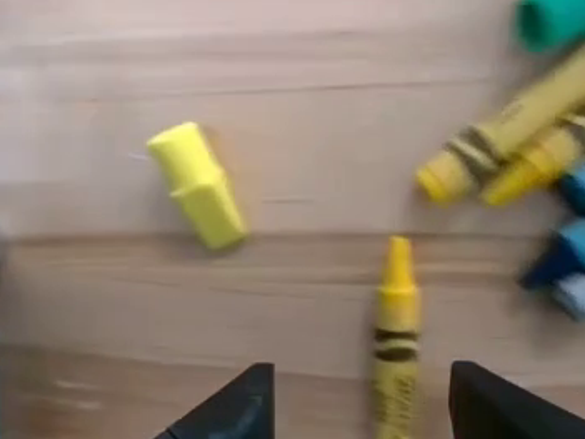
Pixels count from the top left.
Would you say the short yellow stub is wider than 0.9 in? Reply YES or NO.
Answer:
NO
What distance separates the yellow crayon from the camera?
Answer:
4.4 in
Give an estimate of the overall length of the short yellow stub.
Answer:
1.0 in
